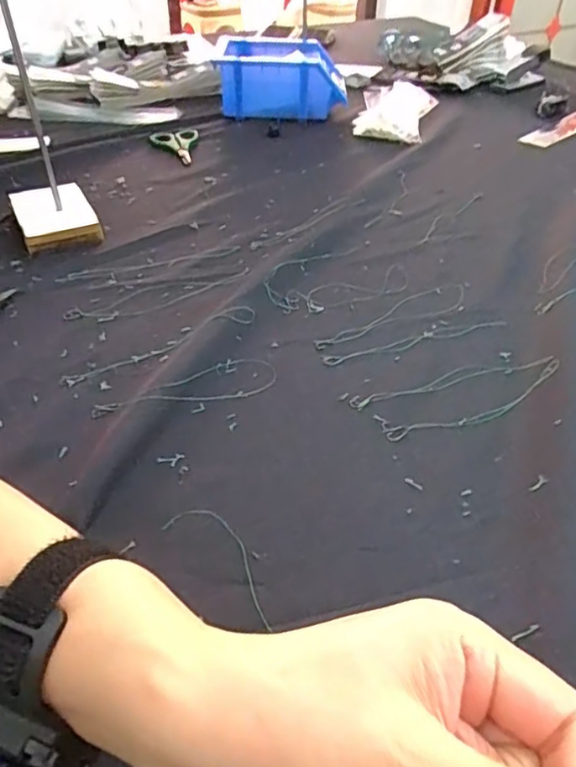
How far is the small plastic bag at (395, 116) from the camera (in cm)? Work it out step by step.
Edge pixels: (353, 134), (438, 101)
True span ~ 13.0 cm
Apparent span = sqrt((438 - 353)**2 + (134 - 101)**2) = 91 px
Focal length ~ 600 px
Distance = focal length * true span / apparent span = 600 * 13.0 / 91 = 85.7 cm
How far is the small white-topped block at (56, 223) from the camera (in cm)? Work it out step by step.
Edge pixels: (17, 223), (94, 210)
True span ~ 7.6 cm
Apparent span = sqrt((94 - 17)**2 + (223 - 210)**2) = 78 px
Distance = focal length * true span / apparent span = 600 * 7.6 / 78 = 58.5 cm
